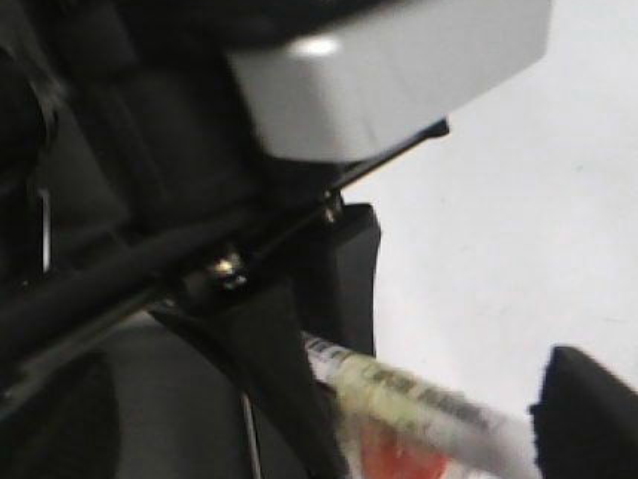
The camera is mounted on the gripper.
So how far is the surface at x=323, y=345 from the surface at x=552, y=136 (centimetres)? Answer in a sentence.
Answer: From the surface at x=323, y=345 to the surface at x=552, y=136 it is 25.2 centimetres.
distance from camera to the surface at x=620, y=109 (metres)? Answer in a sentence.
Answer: The surface at x=620, y=109 appears at a camera distance of 0.381 metres.
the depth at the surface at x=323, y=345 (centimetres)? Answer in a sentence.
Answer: The surface at x=323, y=345 sits 18.9 centimetres from the camera.
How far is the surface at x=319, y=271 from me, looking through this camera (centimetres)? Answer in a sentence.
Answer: The depth of the surface at x=319, y=271 is 19.8 centimetres.
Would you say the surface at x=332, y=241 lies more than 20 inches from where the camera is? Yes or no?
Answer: No.
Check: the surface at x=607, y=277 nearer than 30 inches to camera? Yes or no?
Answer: Yes.
